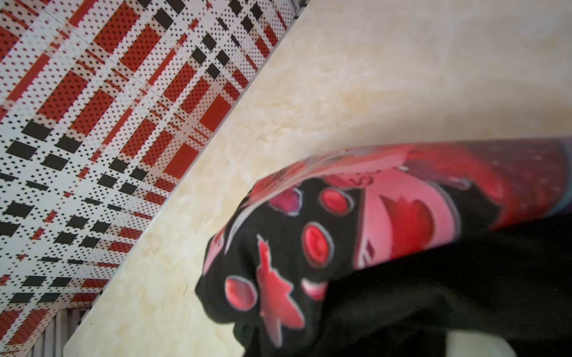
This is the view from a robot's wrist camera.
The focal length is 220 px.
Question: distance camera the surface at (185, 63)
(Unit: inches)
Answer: about 15.3 inches

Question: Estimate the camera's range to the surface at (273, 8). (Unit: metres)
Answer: about 0.445 metres

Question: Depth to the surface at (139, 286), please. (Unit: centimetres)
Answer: about 33.6 centimetres

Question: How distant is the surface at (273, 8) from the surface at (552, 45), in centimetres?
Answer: about 43.1 centimetres

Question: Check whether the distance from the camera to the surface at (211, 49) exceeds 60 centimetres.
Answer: no

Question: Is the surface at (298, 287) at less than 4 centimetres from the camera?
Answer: no

